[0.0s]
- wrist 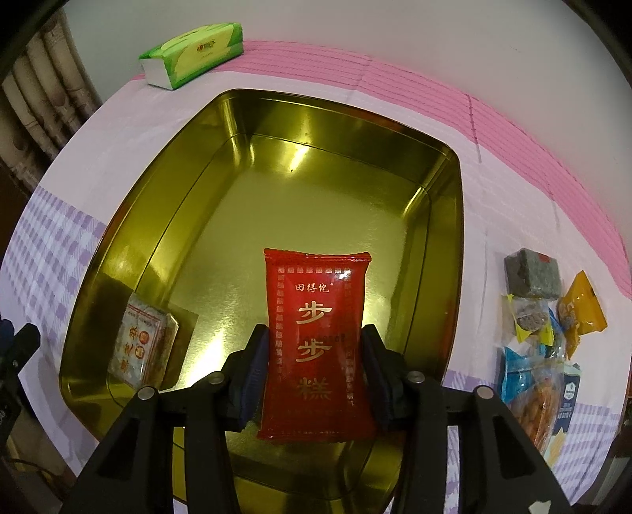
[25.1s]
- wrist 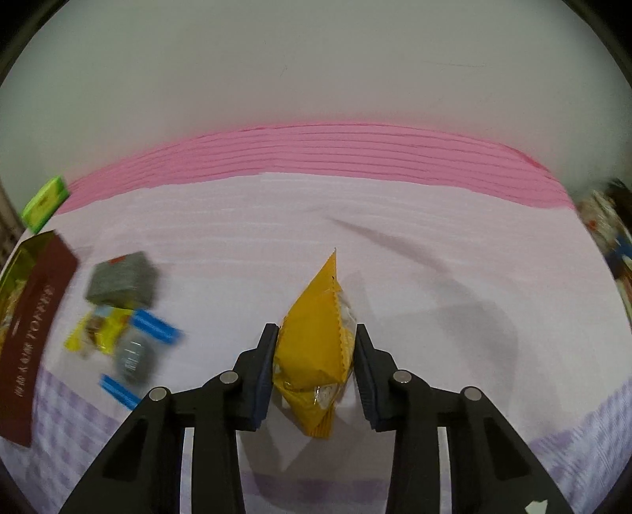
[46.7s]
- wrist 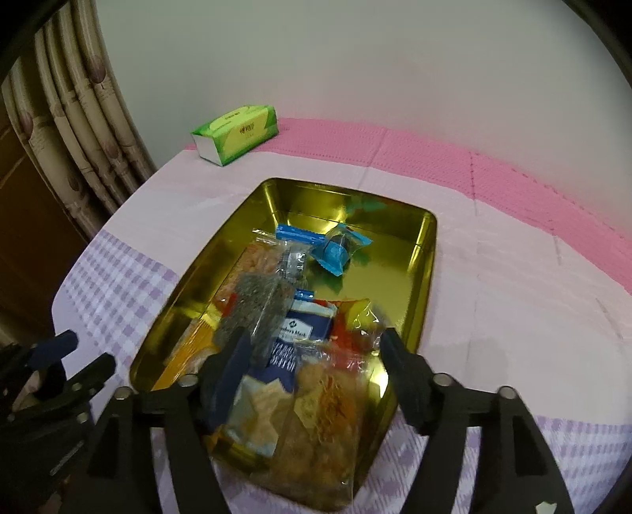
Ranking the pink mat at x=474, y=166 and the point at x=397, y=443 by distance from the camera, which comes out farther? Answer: The pink mat at x=474, y=166.
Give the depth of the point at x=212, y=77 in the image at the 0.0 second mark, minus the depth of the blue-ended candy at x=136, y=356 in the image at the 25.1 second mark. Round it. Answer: 9 centimetres.
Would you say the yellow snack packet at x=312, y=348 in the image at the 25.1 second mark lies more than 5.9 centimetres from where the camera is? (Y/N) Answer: Y.
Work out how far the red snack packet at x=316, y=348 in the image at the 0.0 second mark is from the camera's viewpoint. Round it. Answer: 10 centimetres.
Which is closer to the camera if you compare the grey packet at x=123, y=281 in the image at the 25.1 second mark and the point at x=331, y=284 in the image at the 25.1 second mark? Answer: The point at x=331, y=284 in the image at the 25.1 second mark.
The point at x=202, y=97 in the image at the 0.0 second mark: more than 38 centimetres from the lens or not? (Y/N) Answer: N.
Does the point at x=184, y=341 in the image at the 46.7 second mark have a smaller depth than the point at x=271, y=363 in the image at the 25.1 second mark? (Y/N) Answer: N.
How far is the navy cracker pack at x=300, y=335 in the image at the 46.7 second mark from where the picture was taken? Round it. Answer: 17 centimetres.
